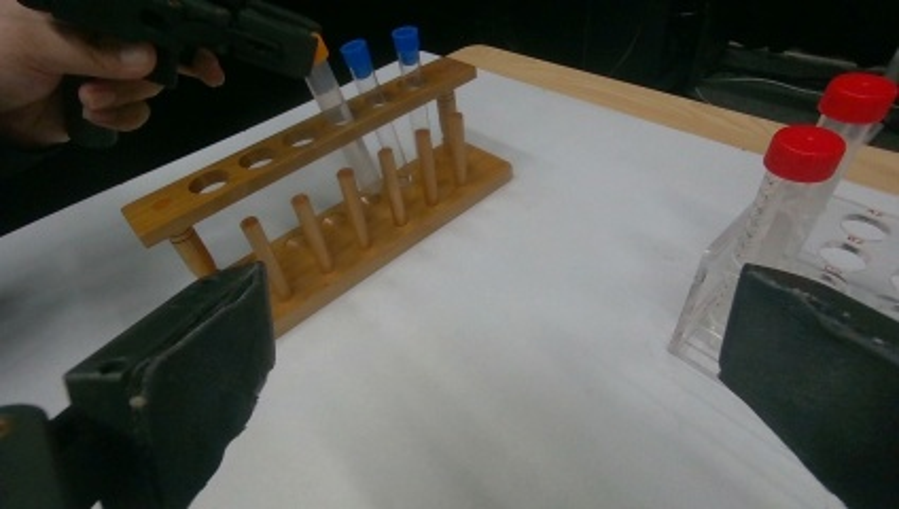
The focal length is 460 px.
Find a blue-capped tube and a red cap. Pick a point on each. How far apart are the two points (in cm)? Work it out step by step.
Blue-capped tube: pixel (355, 49), depth ≈ 28.1 cm
Red cap: pixel (806, 147), depth ≈ 15.1 cm
Gap in the image plane ≈ 19.7 cm
Depth gap = 28.1 - 15.1 = 13.0 cm
Straight-line distance = √(gap in the image plane² + depth gap²) = √(19.7² + 13.0²) = 23.6 cm
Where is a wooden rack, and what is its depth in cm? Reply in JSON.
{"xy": [344, 240], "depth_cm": 31.5}
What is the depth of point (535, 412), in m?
0.228
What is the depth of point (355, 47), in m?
0.284
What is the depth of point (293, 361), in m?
0.266
